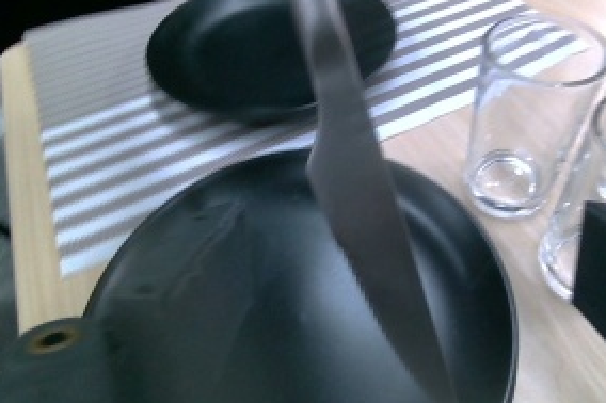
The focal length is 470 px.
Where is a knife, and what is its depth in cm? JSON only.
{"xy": [353, 173], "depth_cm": 12.4}
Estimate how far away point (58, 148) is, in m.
0.355
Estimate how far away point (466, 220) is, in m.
0.255
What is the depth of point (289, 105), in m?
0.358
